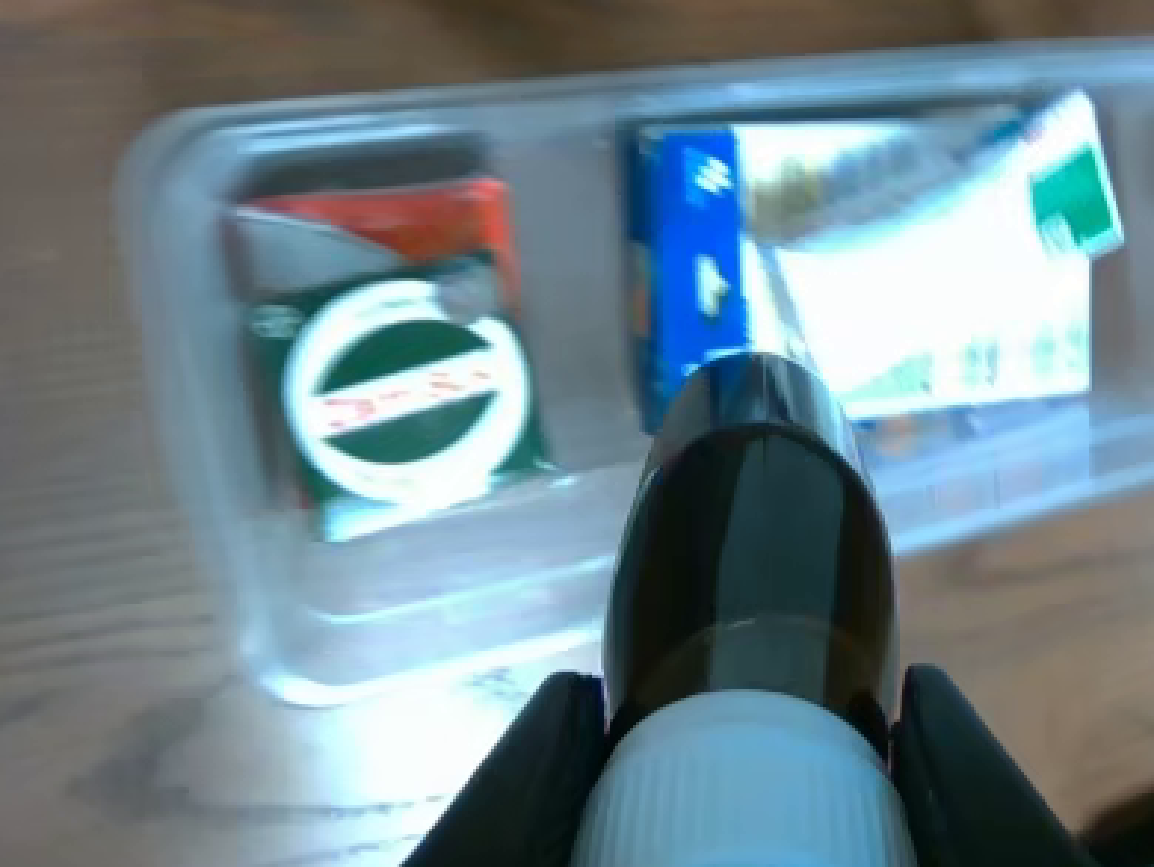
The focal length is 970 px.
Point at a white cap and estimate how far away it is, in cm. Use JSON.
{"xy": [747, 818], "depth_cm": 6.8}
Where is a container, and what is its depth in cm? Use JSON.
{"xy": [463, 590], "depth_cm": 32.2}
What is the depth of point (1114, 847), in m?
0.458
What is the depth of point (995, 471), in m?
0.396
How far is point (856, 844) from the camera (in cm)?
6.8
